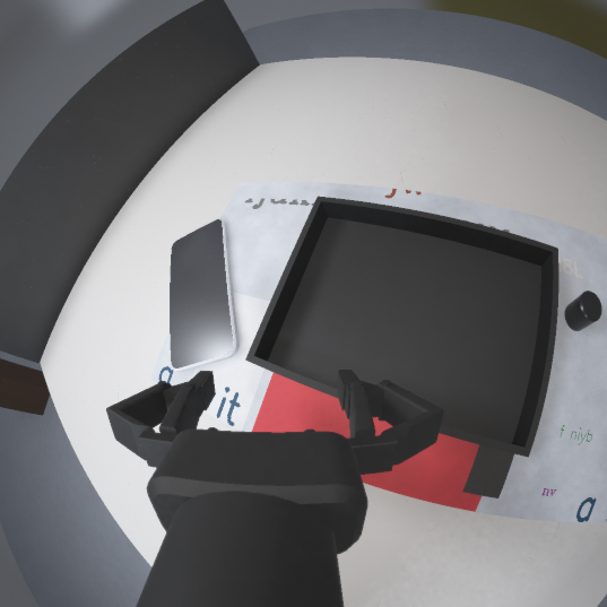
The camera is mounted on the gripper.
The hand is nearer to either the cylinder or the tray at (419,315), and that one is the tray.
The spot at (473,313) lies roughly 5.8 inches from the fingertips.
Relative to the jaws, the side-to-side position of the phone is 3.0 inches to the left.
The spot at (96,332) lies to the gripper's left.
